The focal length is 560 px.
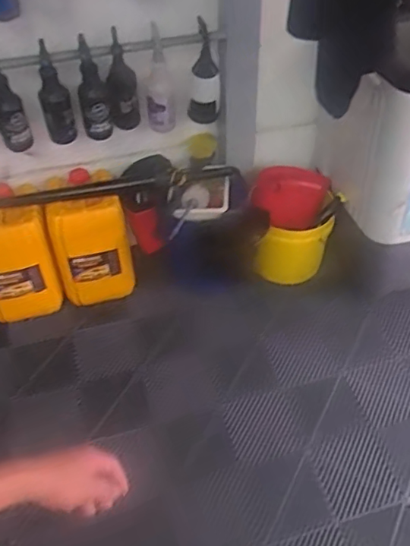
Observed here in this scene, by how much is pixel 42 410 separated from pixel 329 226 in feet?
3.55

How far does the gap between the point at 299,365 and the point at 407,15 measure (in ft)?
3.71

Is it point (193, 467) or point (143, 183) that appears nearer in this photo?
point (193, 467)

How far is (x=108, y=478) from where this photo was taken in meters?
0.70

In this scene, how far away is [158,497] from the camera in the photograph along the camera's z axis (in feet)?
5.18

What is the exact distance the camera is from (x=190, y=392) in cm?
176.4

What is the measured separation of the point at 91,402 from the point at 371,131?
1.20 metres

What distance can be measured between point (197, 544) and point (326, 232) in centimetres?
98.5

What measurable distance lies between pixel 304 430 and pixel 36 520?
756mm

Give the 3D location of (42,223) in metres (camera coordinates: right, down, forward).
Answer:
(-0.492, -0.154, 1.723)

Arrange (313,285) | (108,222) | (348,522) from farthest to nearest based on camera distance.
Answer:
(313,285)
(108,222)
(348,522)

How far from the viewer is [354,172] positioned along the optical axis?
1.78 m

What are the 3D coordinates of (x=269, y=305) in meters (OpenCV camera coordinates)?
(0.221, 0.106, 1.904)

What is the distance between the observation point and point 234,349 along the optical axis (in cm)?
184.1

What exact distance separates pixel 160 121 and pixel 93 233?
403 millimetres

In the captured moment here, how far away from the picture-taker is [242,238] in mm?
1811

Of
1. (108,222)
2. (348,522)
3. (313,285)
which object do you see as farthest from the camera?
(313,285)

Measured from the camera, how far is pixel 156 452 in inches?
65.56

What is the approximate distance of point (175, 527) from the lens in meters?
1.53

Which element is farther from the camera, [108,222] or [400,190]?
[108,222]

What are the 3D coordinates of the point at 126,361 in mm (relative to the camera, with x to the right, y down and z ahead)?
(-252, 280, 1864)

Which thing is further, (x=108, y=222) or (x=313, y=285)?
(x=313, y=285)

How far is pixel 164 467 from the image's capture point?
1636mm
